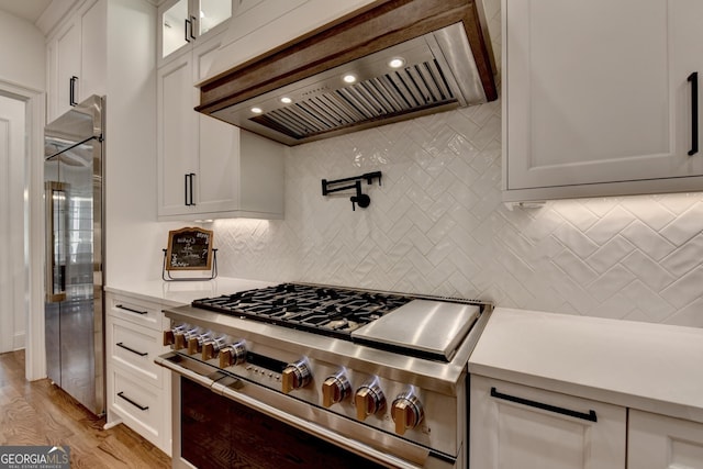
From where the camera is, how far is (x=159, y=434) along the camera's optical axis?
5.55 feet

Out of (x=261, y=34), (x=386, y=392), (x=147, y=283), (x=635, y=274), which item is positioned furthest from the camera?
(x=147, y=283)

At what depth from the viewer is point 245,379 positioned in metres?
1.11

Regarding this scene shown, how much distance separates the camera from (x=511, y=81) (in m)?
1.00

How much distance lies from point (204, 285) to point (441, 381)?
179cm

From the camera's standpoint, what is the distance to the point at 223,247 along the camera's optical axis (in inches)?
92.6

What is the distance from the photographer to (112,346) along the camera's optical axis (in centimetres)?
201

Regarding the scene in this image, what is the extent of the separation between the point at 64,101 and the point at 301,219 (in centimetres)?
229

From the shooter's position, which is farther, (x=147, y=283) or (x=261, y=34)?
(x=147, y=283)

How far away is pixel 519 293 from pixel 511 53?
889 mm

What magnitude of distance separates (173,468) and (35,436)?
1320 millimetres

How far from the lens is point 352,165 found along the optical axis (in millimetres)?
1695

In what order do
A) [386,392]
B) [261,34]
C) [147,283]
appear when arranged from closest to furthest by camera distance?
[386,392]
[261,34]
[147,283]

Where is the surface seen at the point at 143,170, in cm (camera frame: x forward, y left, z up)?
(225, 151, 46)

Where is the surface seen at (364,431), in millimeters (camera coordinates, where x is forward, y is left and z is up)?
(840, -34, -535)

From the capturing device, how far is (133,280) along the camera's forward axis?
7.13 ft

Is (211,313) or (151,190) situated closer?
(211,313)

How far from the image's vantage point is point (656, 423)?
62 cm

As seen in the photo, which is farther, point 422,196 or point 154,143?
point 154,143

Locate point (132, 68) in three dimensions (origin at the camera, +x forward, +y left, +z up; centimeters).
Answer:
(218, 155, 117)

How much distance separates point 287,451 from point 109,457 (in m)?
1.50

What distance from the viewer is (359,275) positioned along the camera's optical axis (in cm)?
168

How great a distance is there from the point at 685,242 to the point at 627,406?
0.73 metres
